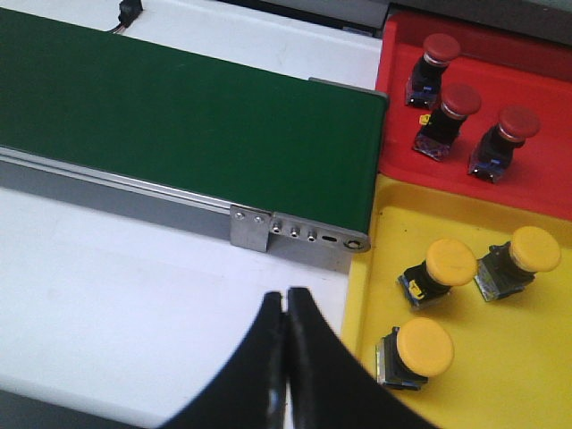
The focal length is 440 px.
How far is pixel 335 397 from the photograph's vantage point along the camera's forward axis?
6.9 cm

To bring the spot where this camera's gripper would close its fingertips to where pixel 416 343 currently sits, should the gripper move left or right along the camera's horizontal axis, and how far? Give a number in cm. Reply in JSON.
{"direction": "right", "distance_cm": 8.5}

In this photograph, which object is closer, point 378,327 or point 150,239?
point 378,327

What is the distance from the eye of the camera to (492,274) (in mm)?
379

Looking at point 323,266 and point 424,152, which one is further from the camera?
point 424,152

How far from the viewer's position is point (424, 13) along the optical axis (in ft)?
1.736

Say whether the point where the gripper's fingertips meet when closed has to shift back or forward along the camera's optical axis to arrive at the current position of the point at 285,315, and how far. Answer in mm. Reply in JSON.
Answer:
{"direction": "back", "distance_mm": 18}

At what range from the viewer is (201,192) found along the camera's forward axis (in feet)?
1.131

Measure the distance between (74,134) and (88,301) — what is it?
13.6cm

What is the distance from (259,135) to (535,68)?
0.390 metres

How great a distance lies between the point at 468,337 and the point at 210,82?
317 millimetres

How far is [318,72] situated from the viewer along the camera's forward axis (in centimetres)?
52.6

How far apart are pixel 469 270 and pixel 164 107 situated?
280mm

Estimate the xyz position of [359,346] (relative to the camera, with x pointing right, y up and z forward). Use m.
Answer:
(0.061, -0.113, 0.351)

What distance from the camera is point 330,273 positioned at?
395 millimetres

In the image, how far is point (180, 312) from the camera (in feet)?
1.193

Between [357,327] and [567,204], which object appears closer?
[357,327]

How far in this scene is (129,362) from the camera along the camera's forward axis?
1.114ft

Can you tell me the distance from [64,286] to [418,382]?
0.288 meters

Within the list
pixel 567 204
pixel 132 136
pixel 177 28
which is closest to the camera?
pixel 132 136

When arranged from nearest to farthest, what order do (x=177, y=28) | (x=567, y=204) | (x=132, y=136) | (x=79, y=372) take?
(x=79, y=372) → (x=132, y=136) → (x=567, y=204) → (x=177, y=28)

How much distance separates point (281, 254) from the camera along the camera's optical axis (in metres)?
0.401

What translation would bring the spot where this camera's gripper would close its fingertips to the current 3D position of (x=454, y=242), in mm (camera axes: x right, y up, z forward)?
(126, 3, 218)

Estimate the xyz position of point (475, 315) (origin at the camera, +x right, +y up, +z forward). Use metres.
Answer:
(0.167, -0.096, 0.386)

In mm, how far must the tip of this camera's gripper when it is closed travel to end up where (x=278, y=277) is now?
275

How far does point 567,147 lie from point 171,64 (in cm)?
43.5

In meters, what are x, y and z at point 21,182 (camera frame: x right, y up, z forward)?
(-0.245, 0.020, 0.416)
